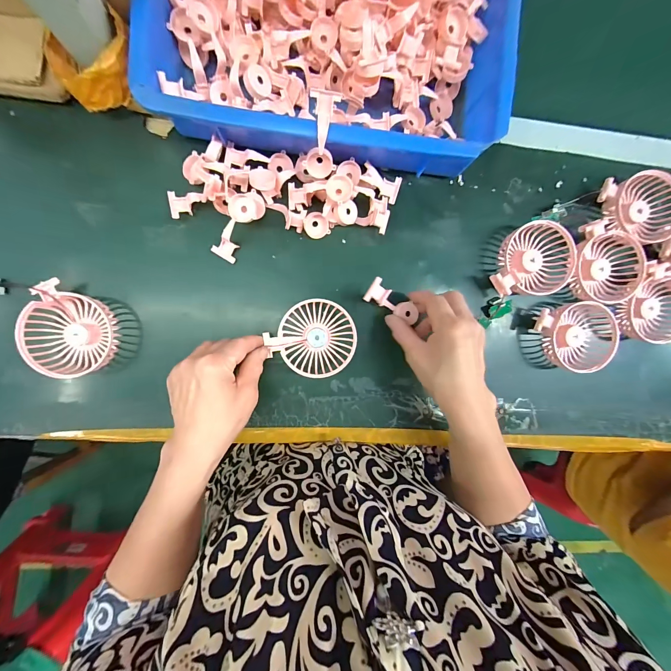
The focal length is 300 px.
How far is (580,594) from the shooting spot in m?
0.245

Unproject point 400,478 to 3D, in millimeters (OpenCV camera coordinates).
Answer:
(69, 150, 312)

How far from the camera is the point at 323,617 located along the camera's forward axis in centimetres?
18.0

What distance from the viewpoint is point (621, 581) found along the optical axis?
1.185m

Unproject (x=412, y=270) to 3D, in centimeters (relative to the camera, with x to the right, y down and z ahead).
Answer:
(10.0, -8.4, 38.5)

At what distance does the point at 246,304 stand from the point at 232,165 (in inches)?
6.26

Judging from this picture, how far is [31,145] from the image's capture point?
1.085 ft

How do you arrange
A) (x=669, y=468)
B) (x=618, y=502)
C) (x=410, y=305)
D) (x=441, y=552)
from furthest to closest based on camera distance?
(x=618, y=502), (x=669, y=468), (x=410, y=305), (x=441, y=552)

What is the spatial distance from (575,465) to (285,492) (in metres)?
0.665

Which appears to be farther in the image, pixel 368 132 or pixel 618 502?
pixel 618 502

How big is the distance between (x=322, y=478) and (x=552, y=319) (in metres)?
0.333

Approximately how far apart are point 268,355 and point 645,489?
723 millimetres

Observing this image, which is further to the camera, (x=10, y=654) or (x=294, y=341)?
(x=10, y=654)

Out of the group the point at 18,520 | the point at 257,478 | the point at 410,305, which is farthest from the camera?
the point at 18,520

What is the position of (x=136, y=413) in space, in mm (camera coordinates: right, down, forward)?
(-245, 96, 367)

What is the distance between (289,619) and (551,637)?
16.7 cm

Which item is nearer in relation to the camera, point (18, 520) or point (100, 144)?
point (100, 144)

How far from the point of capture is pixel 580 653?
0.584 ft

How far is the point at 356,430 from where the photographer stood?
1.282 feet

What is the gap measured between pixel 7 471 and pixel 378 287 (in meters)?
0.847

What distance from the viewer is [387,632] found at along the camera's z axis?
0.545ft

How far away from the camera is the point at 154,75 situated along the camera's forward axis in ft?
0.936

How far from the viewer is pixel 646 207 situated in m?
0.386
